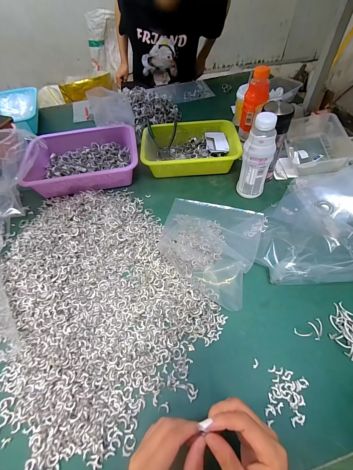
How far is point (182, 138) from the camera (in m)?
0.641
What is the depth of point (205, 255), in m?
0.462
